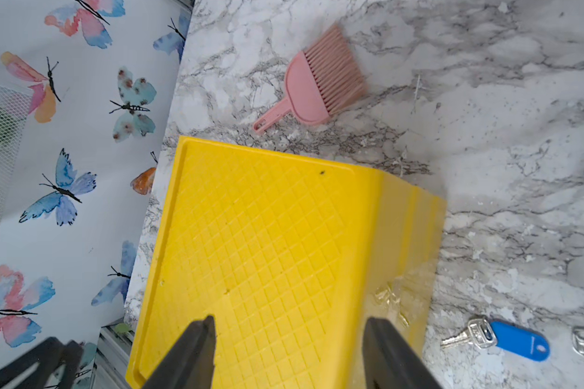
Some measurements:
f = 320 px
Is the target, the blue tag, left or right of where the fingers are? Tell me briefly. Right!
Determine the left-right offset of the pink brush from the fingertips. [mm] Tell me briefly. About 59 millimeters right, I think.
